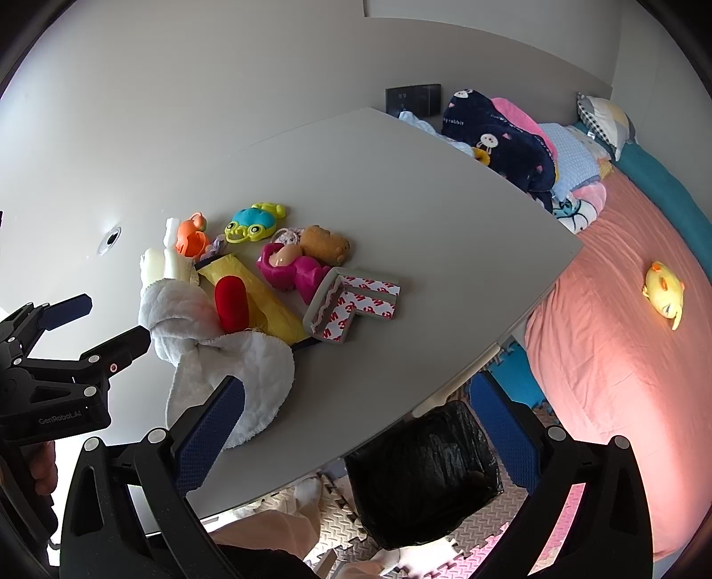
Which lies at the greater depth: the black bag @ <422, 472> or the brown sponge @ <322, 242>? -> black bag
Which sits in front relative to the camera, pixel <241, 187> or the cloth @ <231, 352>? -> cloth @ <231, 352>
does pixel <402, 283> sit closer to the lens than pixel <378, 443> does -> Yes
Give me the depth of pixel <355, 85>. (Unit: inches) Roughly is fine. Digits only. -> 17
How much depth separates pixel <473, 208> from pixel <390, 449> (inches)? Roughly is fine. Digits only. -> 18
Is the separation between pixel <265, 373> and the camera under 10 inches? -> Yes
